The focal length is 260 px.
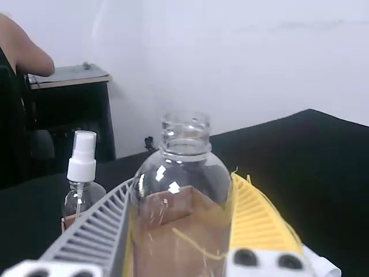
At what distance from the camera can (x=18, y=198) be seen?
409 millimetres

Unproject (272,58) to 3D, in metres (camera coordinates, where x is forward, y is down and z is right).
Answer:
(0.833, -0.241, 0.299)

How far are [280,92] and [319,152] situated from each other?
0.347 metres

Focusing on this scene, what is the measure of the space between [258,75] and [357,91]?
32.7 cm

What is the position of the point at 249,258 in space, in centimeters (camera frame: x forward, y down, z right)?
(7.5, 3.5, 2.1)

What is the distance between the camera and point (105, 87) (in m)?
1.756

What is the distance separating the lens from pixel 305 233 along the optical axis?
324 mm

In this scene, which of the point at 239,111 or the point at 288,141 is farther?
the point at 239,111

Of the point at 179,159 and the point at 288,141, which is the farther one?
the point at 288,141

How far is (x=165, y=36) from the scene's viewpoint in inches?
55.35

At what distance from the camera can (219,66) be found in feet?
3.518

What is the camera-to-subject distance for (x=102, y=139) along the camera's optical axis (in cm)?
185.4

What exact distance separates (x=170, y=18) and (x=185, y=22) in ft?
0.465

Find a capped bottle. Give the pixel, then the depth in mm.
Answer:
[81,176], 232 mm

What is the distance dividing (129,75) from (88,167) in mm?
1633

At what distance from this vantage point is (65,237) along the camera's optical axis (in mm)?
83

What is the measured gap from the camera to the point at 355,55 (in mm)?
616

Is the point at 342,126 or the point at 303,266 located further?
the point at 342,126
